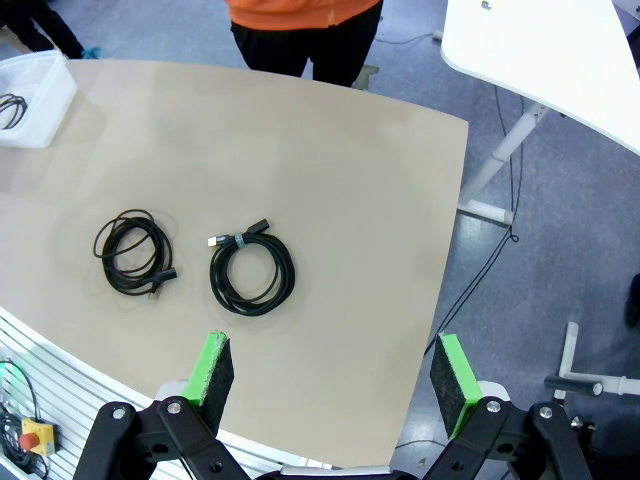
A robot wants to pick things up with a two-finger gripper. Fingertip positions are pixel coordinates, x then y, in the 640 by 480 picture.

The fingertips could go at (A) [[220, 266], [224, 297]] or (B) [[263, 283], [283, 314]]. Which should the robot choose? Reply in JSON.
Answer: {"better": "B", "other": "too_narrow"}

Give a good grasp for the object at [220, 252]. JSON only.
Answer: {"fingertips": [[208, 286], [236, 277]]}

